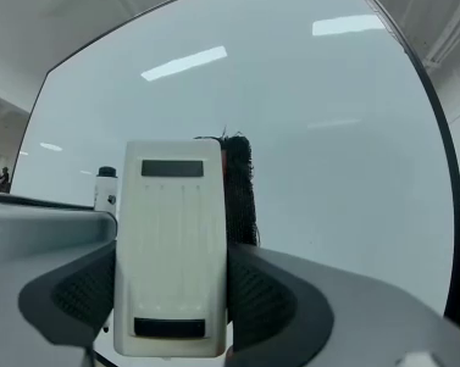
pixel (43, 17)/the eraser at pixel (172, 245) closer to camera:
eraser at pixel (172, 245)
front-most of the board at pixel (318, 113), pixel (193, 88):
board at pixel (318, 113)
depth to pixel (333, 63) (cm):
25.9
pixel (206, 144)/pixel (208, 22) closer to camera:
pixel (206, 144)
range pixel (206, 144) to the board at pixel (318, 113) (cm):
22.9
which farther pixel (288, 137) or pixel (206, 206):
pixel (288, 137)
